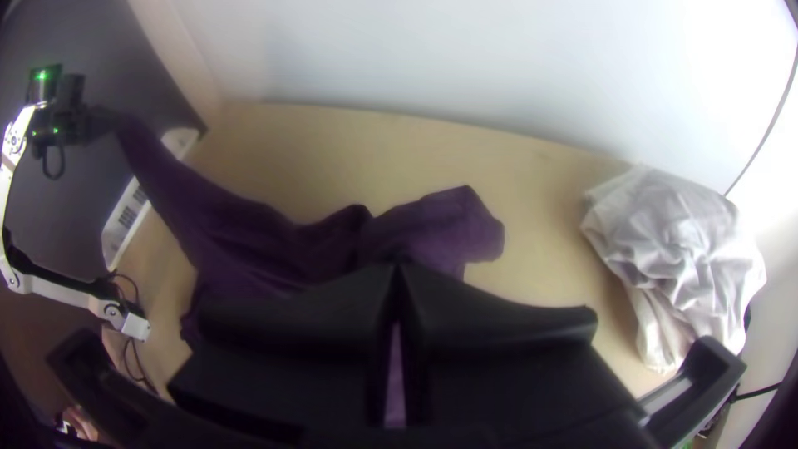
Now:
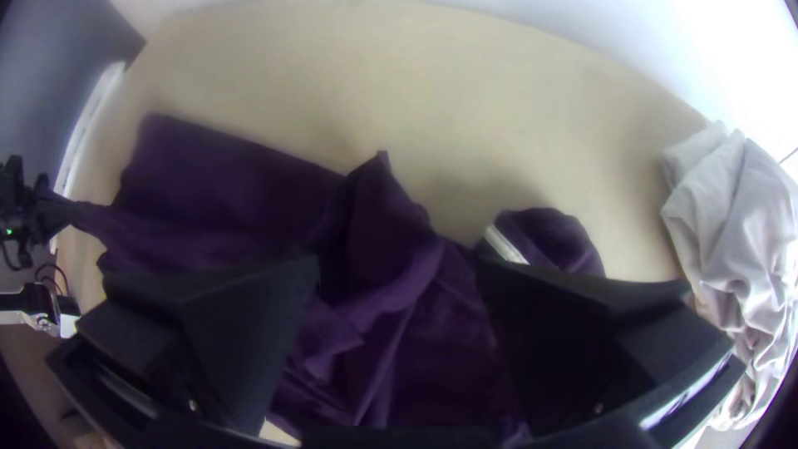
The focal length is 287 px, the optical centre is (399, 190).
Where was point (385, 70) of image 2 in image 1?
[416, 165]
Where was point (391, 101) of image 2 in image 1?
[420, 183]
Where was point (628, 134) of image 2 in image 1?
[559, 188]
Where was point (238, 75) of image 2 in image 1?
[322, 162]
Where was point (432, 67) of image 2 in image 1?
[442, 163]
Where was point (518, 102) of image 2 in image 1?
[489, 180]
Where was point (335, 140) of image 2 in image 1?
[390, 204]
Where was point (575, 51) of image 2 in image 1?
[528, 143]
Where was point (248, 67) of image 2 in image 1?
[328, 158]
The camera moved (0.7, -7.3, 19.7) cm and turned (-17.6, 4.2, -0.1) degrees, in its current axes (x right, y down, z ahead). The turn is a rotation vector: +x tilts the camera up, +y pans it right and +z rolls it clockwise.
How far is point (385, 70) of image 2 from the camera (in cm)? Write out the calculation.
Match in image 1: (416, 165)
Lens distortion: too large to triangulate
Depth by eye: about 25.1 cm
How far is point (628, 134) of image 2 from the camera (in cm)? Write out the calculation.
Match in image 1: (559, 188)
Lens distortion: too large to triangulate
Depth by eye: about 20.0 cm
